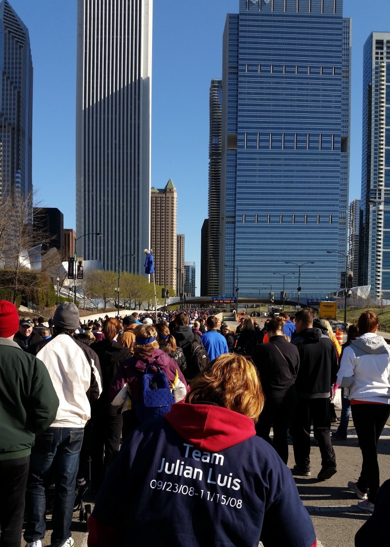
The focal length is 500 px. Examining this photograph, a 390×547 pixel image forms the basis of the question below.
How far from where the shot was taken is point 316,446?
8.30m

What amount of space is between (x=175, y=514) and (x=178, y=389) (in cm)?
330

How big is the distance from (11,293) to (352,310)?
4887 cm

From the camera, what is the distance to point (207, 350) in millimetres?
8797

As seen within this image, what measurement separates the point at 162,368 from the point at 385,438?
5307 millimetres

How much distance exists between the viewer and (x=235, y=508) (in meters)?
1.96

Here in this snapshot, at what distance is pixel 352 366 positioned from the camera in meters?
5.63

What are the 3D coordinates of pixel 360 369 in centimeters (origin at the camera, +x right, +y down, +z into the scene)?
(187, 108, 559)

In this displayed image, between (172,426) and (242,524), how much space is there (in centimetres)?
46

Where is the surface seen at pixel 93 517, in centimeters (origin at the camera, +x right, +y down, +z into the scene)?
(-43, 103, 209)

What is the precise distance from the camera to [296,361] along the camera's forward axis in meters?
6.14

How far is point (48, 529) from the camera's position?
5000 millimetres

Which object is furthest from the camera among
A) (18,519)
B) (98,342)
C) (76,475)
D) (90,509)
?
(98,342)

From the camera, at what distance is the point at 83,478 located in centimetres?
557

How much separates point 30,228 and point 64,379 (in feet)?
116

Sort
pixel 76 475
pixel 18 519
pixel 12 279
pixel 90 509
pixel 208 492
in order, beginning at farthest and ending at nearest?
pixel 12 279
pixel 90 509
pixel 76 475
pixel 18 519
pixel 208 492

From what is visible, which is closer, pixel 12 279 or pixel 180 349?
pixel 180 349

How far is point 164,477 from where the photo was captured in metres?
1.99

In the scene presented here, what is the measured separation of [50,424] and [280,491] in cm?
241

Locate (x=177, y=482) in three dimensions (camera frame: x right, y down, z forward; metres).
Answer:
(-0.07, 0.83, 1.98)

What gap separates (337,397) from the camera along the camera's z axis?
11125 mm

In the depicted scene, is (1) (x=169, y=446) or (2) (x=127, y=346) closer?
(1) (x=169, y=446)

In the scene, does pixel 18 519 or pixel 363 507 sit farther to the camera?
pixel 363 507
